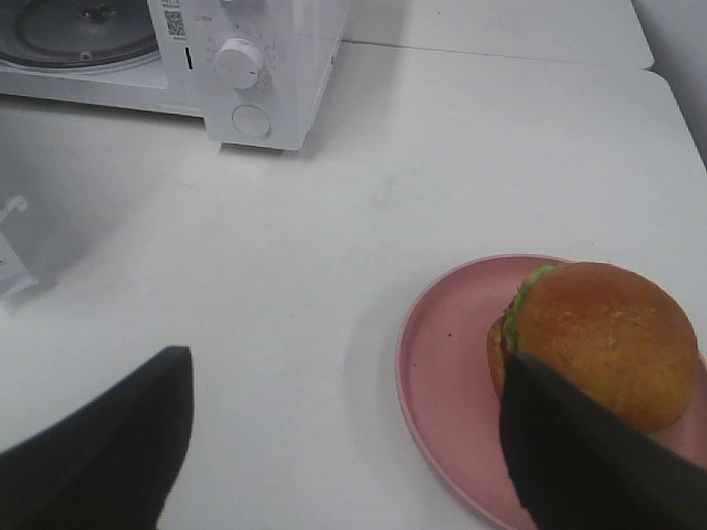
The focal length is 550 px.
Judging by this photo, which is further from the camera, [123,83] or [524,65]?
[524,65]

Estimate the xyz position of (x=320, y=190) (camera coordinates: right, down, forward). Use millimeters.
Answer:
(-31, -50, 515)

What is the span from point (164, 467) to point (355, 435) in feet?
0.90

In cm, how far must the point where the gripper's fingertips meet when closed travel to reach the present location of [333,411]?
26.3

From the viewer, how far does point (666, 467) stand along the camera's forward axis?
79 millimetres

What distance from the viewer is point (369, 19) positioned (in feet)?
2.40

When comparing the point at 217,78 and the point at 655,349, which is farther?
the point at 217,78

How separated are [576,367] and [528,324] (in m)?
0.04

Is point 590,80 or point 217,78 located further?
point 590,80

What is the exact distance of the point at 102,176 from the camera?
0.53 meters

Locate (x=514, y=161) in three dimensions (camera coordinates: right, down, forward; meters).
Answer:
(0.158, -0.081, 0.543)

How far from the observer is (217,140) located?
1.750ft

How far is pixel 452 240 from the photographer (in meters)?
0.47

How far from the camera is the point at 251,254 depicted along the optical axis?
0.46 meters

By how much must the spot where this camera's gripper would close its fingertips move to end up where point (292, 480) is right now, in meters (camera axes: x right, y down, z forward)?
(-0.038, 0.114, 0.220)

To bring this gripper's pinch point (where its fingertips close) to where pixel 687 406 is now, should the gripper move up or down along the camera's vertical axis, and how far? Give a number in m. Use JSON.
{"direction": "down", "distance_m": 0.057}

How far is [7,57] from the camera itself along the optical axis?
550 mm

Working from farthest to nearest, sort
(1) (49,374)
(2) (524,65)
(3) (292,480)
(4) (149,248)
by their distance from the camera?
(2) (524,65)
(4) (149,248)
(1) (49,374)
(3) (292,480)

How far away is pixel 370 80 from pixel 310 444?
42.8cm

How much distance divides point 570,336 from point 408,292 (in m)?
0.15

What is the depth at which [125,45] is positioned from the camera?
563mm

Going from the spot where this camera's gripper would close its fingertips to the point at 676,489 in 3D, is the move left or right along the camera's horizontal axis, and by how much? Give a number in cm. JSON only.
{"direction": "right", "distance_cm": 4.2}

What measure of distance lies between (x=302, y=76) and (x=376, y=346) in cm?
24.2

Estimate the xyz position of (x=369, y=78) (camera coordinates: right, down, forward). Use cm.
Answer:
(1.8, -19.1, 64.0)

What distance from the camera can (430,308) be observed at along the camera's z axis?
404 millimetres

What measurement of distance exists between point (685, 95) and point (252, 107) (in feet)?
1.70

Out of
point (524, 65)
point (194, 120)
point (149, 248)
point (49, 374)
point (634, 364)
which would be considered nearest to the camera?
point (634, 364)
